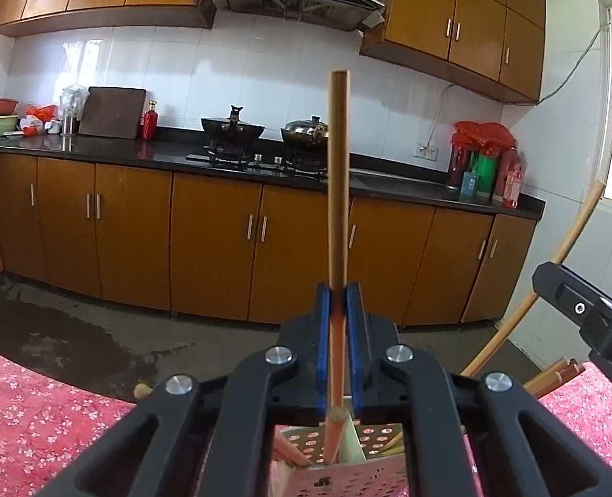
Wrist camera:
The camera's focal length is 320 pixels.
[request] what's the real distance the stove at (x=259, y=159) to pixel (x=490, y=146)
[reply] 4.5 feet
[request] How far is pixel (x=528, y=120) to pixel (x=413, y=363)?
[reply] 7.3 feet
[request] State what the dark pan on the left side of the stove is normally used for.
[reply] Cooking food
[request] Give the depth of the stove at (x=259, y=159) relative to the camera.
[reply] 4.7 feet
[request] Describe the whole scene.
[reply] A two-fingered black gripper is positioned at a wooden stick standing in a perforated holder, on a table with a pink floral covering. Behind it is a kitchen with brown cabinets, a dark countertop and cookware on a stove. The walls are covered in white tiles, and the dark floor looks wet in places.
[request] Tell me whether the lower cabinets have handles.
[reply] Yes, the lower cabinets have slim metallic handles.
